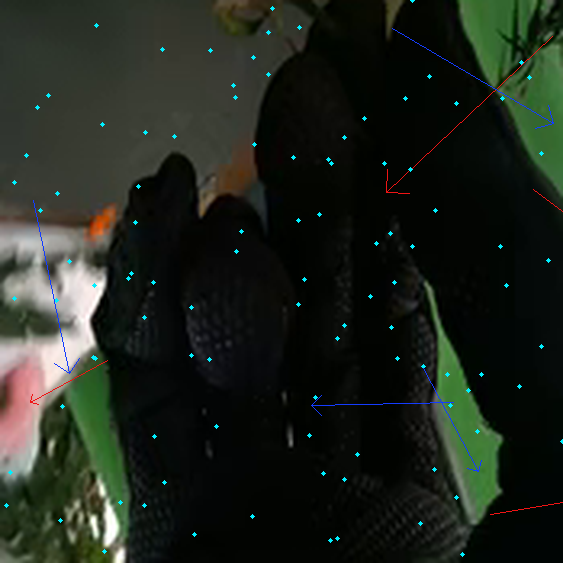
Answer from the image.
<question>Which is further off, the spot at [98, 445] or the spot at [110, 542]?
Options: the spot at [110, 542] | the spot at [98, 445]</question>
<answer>the spot at [110, 542]</answer>
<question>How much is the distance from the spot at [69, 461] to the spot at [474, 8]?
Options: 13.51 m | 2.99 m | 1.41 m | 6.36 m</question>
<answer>2.99 m</answer>
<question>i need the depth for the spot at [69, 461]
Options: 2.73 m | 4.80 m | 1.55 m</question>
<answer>2.73 m</answer>
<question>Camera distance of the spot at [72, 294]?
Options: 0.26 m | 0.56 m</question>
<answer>0.26 m</answer>
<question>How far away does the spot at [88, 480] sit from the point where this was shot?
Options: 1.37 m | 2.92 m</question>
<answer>2.92 m</answer>
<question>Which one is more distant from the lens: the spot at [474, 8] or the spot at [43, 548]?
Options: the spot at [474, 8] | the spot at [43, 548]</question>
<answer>the spot at [43, 548]</answer>
